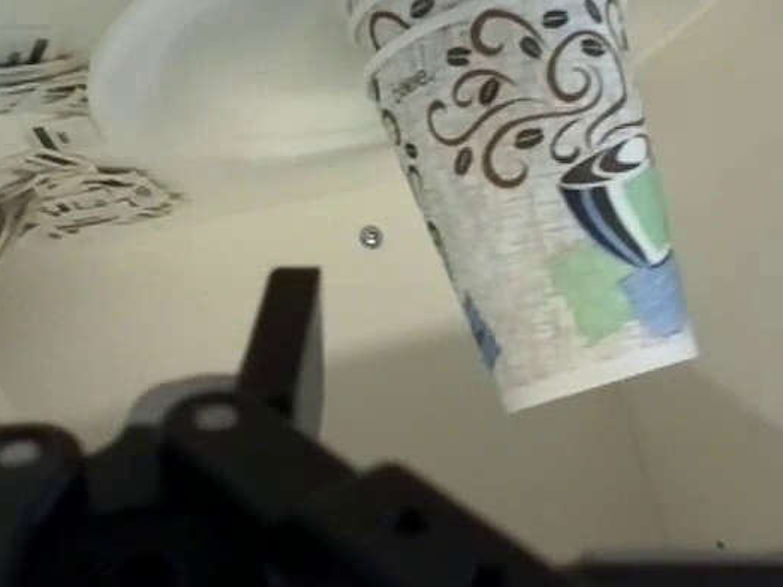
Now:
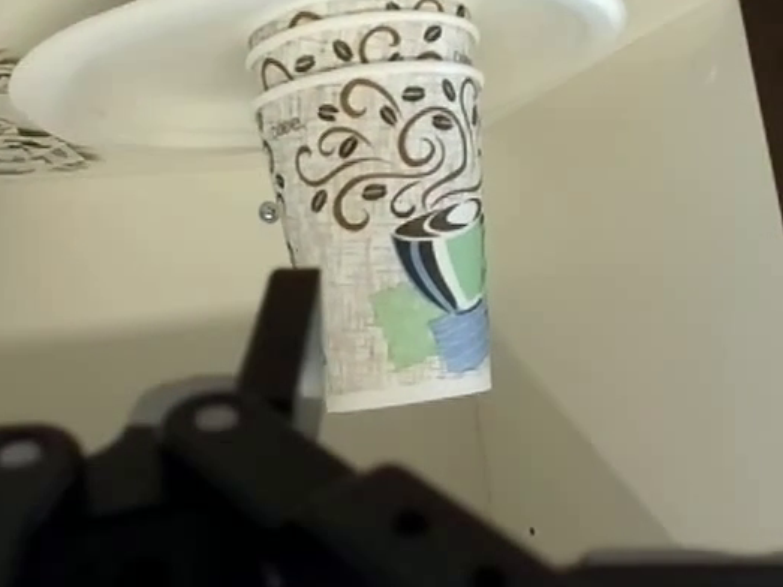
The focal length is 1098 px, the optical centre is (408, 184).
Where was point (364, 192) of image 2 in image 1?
[517, 140]
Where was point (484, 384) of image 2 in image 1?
[690, 350]
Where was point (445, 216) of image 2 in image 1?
[615, 155]
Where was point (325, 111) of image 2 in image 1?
[455, 55]
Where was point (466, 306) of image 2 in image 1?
[657, 258]
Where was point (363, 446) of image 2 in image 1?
[515, 480]
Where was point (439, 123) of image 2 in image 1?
[589, 49]
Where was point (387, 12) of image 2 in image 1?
out of view
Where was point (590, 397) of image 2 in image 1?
[776, 378]
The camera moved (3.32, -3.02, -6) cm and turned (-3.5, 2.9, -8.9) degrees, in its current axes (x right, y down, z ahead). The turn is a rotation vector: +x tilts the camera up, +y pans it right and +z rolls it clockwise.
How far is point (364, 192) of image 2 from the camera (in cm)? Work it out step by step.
In image 1: (517, 140)
Lens distortion: small
Without the rotation = (517, 140) rotated by (3.5, -2.9, 8.9) degrees = (472, 86)
Disparity in x = 472 - 364 = 108 px
Pixels from centre = 472 - 408 = 64 px
Depth = (focal length × move right - pixels from centre × move ahead) / disparity = (1098 × 3.32 - 64 × (-6)) / 108 = (3645.36 - (-384)) / 108 = 4029.36 / 108 = 37.3 cm
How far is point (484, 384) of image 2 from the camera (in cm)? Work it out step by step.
In image 1: (690, 350)
Lens distortion: small
Without the rotation = (690, 350) rotated by (3.5, -2.9, 8.9) degrees = (606, 317)
Disparity in x = 606 - 484 = 122 px
Pixels from centre = 606 - 408 = 198 px
Depth = (focal length × move right - pixels from centre × move ahead) / disparity = (1098 × 3.32 - 198 × (-6)) / 122 = (3645.36 - (-1188)) / 122 = 4833.36 / 122 = 39.6 cm
